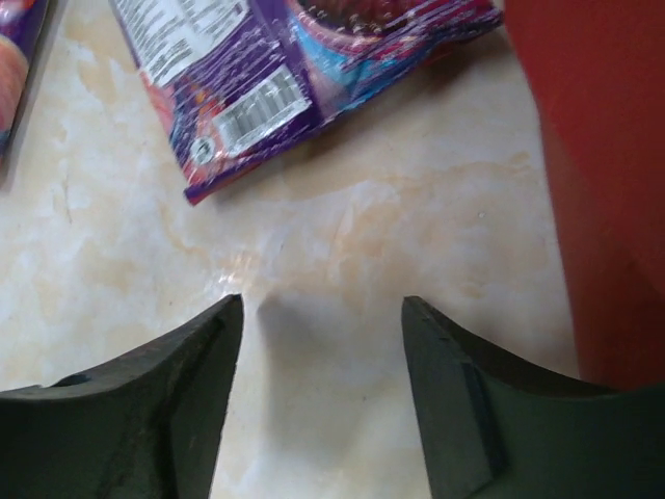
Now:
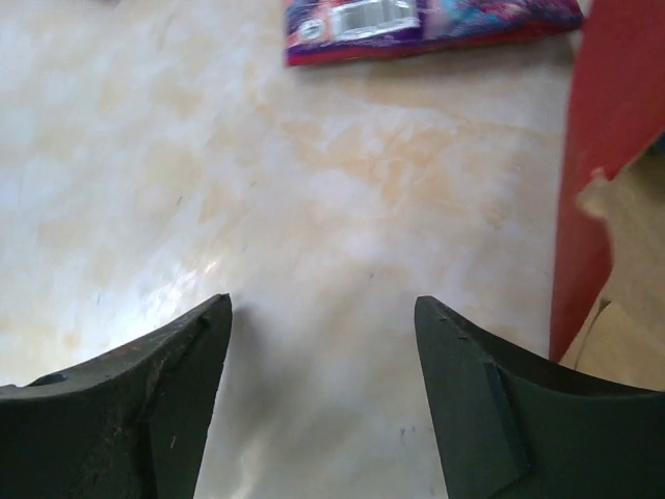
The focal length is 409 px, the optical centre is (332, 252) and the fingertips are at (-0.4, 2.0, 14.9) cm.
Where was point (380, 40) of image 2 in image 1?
[278, 139]
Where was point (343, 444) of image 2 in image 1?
out of view
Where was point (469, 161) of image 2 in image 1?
[424, 229]
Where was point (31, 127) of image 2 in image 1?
out of view
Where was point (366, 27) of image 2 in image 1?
[256, 128]
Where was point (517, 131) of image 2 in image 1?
[468, 170]
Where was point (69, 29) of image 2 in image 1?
out of view
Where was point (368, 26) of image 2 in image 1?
[258, 126]
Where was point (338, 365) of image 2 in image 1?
out of view
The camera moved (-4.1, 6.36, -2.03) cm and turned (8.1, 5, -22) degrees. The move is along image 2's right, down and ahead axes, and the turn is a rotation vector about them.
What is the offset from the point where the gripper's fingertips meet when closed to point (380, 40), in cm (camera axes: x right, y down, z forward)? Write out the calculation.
Match in image 1: (278, 139)
Lens distortion: small
With the camera's turn undone = (278, 139) rotated by (-8.1, -5, 22) degrees = (279, 179)
Disparity in y = 179 − 40 = 139 px
Pixels from centre = 179 − 252 = -73 px
Depth = (focal length × move down − pixels from centre × move ahead) / disparity = (409 × 6.36 − (-73) × (-2.03)) / 139 = (2601.24 − 148.19) / 139 = 2453.05 / 139 = 17.6 cm
Right of the camera = (x − centre x) × depth / focal length = (380 − 332) × 17.6 / 409 = 2.1 cm
Down from the camera = (y − centre y) × depth / focal length = (40 − 252) × 17.6 / 409 = -9.1 cm
From the fingertips = (right, down, depth) − fingertips = (2.1, -9.1, 17.6) − (-0.4, 2.0, 14.9) = (2.5, -11.1, 2.7) cm
Is that point where the fingertips would close? no
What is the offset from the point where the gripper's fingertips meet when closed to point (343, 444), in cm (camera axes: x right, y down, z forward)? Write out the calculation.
Match in image 1: out of view, so can't triangulate
Estimated depth ≈ 14.2 cm
Right of the camera = (x − centre x) × depth / focal length = (343 − 332) × 14.2 / 409 = 0.4 cm
Down from the camera = (y − centre y) × depth / focal length = (444 − 252) × 14.2 / 409 = 6.7 cm
From the fingertips = (right, down, depth) − fingertips = (0.4, 6.7, 14.2) − (-0.4, 2.0, 14.9) = (0.8, 4.7, -0.7) cm
Is that point where the fingertips would close? no
